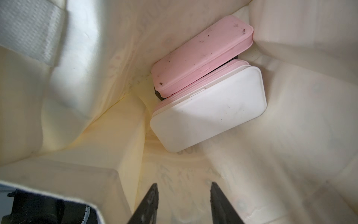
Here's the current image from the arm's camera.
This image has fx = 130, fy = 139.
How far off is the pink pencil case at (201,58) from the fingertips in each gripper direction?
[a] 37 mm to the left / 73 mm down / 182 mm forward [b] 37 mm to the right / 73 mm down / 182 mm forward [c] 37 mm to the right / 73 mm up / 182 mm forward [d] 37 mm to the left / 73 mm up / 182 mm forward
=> [c] 37 mm to the right / 73 mm up / 182 mm forward
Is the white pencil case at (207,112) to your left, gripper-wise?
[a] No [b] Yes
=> [a] No
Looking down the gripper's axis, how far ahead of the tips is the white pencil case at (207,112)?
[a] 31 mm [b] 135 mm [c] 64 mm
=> [b] 135 mm
